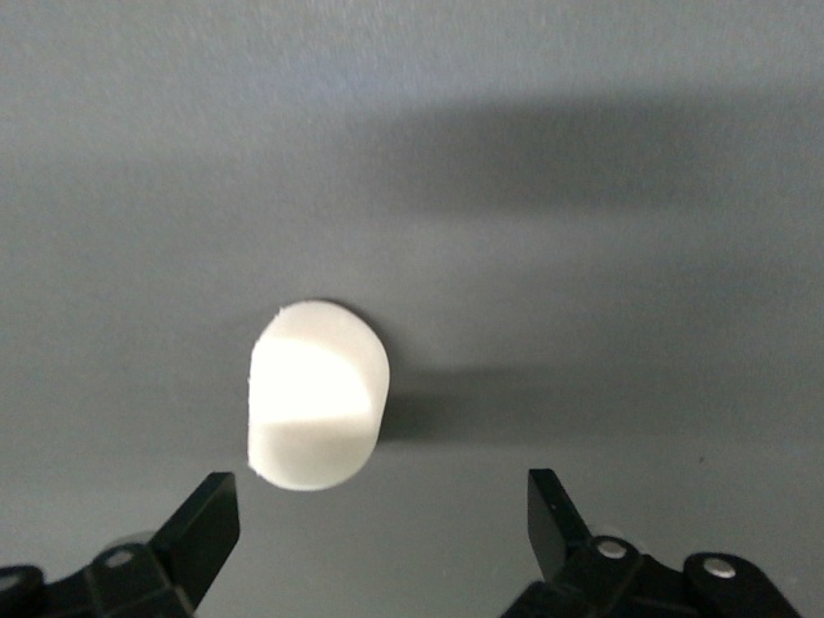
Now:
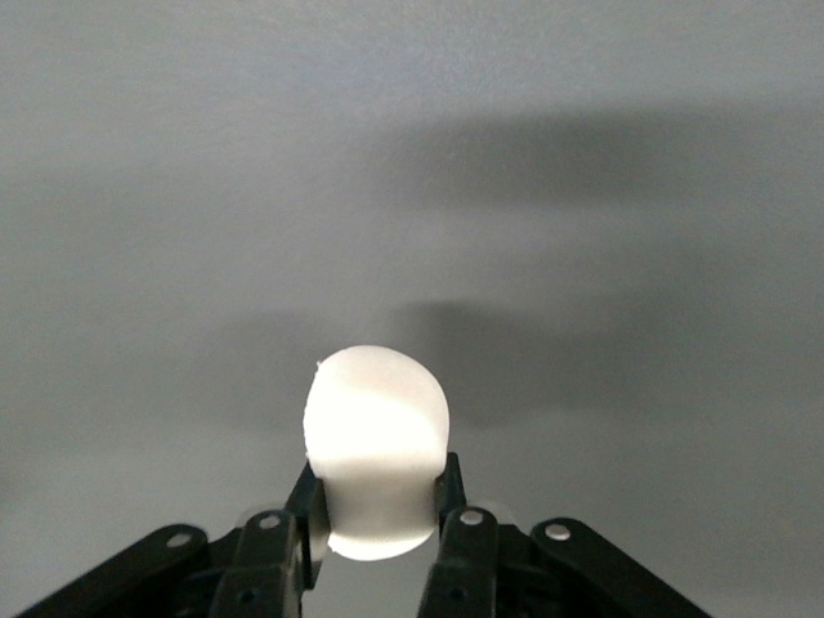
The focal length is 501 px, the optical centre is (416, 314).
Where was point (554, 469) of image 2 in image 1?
[518, 517]
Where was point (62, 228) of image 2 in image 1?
out of view
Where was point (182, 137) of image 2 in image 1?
[39, 118]
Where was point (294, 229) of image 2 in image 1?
[187, 234]
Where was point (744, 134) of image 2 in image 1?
[742, 109]
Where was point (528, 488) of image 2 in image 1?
[489, 538]
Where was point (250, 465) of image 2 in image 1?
[166, 508]
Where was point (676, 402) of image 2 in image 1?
[662, 441]
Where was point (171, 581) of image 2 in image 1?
on the gripper
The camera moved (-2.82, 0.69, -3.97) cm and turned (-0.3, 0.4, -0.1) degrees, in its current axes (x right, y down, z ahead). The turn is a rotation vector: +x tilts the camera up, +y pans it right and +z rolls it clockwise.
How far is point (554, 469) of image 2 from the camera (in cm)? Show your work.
Same point in image 1: (518, 517)
Lens distortion: small
With the camera's turn undone = (518, 517) rotated by (0.3, -0.4, 0.1) degrees = (514, 514)
Parallax in y = 514 - 469 = 45 px
Pixels from centre = 514 - 314 = 200 px
Depth = (focal length × move down - pixels from centre × move ahead) / parallax = (501 × 0.69 - 200 × (-3.97)) / 45 = (345.69 - (-794)) / 45 = 1139.69 / 45 = 25.3 cm
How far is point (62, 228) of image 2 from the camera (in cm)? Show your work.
Same point in image 1: out of view, so can't triangulate
Depth by eye ≈ 21.7 cm
